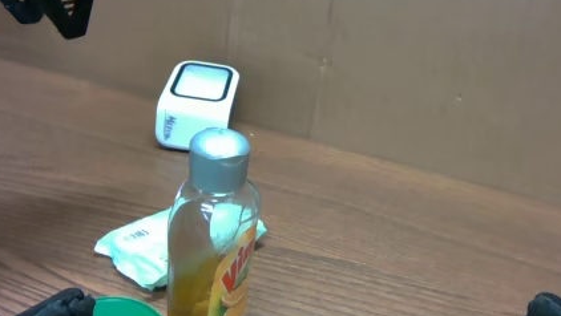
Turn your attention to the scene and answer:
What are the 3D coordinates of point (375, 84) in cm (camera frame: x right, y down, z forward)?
(13.4, -10.3, 59.4)

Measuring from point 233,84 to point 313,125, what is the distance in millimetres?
138

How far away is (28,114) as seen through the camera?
60.9cm

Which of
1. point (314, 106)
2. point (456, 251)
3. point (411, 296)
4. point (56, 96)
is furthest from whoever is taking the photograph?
point (56, 96)

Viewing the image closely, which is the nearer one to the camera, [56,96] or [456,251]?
[456,251]

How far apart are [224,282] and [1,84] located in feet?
2.062

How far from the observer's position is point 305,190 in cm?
51.6

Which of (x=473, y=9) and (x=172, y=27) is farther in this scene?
(x=172, y=27)

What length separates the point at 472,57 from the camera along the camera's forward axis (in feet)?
1.759

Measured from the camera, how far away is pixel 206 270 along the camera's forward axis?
235mm

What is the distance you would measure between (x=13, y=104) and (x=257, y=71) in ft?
1.124

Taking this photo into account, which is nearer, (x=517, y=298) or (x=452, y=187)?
(x=517, y=298)

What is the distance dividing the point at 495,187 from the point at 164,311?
18.61 inches

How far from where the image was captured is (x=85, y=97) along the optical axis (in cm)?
69.6

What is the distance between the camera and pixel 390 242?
44.2 cm

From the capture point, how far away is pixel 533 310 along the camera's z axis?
0.286ft

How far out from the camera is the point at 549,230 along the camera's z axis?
499mm

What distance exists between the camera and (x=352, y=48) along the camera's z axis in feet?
1.926

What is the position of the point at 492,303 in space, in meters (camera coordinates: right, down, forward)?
(0.191, 0.131, 0.372)

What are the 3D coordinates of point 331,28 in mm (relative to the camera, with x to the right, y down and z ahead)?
(71, -178, 588)

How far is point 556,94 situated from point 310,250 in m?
0.377

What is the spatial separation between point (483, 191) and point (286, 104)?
1.013 feet

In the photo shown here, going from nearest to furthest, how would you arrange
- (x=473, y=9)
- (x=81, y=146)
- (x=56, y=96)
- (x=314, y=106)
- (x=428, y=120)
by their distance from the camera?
(x=473, y=9), (x=81, y=146), (x=428, y=120), (x=314, y=106), (x=56, y=96)
